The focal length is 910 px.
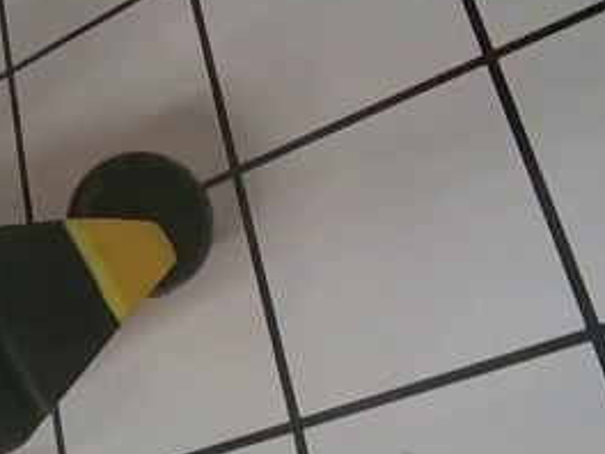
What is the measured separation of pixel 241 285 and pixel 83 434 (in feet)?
0.285

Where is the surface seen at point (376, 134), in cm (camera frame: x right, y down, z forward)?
(2.5, -3.3, 33.0)

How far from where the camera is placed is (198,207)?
309 millimetres

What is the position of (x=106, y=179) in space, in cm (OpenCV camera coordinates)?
(-6.6, -1.6, 30.1)

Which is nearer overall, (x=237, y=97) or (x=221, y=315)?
(x=221, y=315)

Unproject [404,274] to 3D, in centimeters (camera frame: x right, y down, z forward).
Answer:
(3.3, 1.6, 31.1)

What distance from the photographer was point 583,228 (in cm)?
29.2

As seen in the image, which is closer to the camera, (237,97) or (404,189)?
(404,189)

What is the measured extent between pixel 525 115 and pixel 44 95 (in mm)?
213

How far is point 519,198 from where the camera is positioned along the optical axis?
0.303m

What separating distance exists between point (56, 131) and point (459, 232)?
0.188 m

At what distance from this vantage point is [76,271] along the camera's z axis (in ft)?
0.835

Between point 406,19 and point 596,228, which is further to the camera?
point 406,19

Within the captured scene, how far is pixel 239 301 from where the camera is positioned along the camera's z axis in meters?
0.333

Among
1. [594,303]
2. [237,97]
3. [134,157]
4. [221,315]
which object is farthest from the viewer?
[237,97]

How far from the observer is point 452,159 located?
31.6cm

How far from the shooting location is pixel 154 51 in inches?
15.11

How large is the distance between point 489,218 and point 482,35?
0.066 metres

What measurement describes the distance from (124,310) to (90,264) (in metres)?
0.017

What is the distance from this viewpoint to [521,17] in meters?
0.321

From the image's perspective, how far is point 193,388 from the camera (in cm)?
33.0

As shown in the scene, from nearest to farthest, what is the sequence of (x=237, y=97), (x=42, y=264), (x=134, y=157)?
1. (x=42, y=264)
2. (x=134, y=157)
3. (x=237, y=97)

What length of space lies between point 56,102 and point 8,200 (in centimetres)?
4.9
